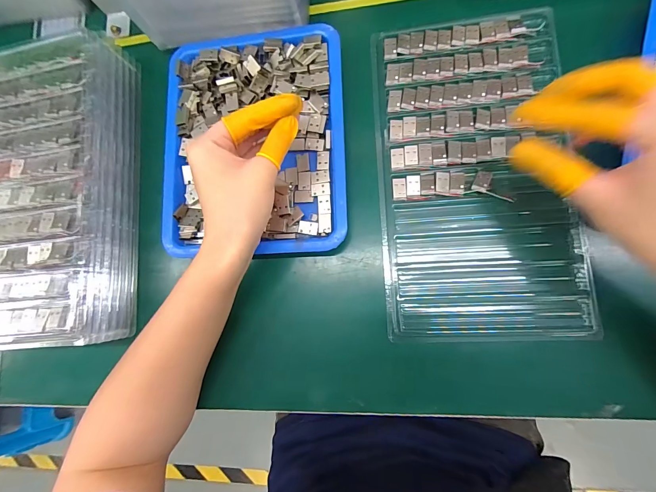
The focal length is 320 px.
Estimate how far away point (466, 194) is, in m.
0.267
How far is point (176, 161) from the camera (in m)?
0.288
